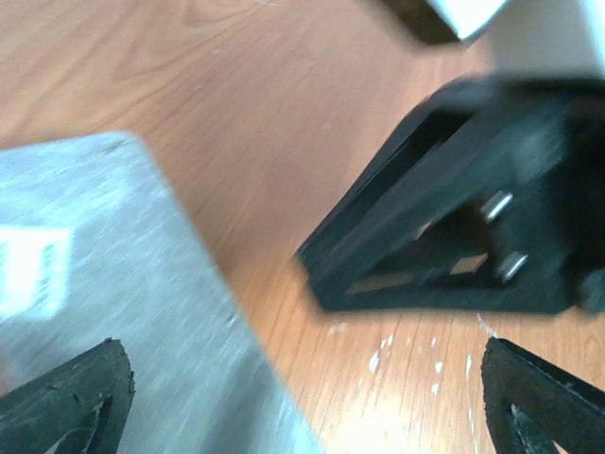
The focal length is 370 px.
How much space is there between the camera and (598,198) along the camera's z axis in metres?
0.097

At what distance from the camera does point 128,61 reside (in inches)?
7.78

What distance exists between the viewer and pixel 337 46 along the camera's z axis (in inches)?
11.85

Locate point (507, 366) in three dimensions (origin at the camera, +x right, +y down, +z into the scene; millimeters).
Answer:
(46, 31, 81)

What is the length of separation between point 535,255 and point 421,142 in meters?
0.052

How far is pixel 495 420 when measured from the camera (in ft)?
0.280

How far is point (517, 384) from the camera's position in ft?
0.252

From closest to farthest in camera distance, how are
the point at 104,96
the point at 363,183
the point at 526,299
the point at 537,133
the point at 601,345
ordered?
the point at 537,133, the point at 526,299, the point at 363,183, the point at 104,96, the point at 601,345

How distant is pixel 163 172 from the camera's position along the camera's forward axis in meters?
0.178

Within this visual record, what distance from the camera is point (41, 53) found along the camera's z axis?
6.94 inches

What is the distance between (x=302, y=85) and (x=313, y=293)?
7.22 inches

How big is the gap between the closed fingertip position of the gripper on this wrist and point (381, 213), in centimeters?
4.7

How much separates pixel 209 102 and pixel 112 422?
0.565ft

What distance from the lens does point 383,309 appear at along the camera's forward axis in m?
0.120

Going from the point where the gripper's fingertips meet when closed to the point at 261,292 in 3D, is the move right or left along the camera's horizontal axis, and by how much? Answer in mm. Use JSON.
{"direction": "left", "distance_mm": 19}

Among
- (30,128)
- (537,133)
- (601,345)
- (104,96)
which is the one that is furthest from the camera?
(601,345)

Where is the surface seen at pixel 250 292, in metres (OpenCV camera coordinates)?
(-0.023, 0.030, 0.171)

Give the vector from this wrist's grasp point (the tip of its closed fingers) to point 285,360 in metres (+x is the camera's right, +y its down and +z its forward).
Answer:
(-0.008, 0.024, 0.068)

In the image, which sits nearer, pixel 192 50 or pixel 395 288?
pixel 395 288

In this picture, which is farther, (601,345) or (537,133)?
(601,345)

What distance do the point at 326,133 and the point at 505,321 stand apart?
17.1cm

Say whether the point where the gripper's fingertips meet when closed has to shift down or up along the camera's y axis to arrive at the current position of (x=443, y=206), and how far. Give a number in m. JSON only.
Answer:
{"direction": "up", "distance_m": 0.041}

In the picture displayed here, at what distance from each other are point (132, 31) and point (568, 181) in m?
0.223

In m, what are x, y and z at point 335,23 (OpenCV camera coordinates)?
(0.031, -0.176, 0.316)

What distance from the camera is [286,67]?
0.846 ft

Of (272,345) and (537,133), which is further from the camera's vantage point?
(272,345)

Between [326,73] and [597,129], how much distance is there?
8.51 inches
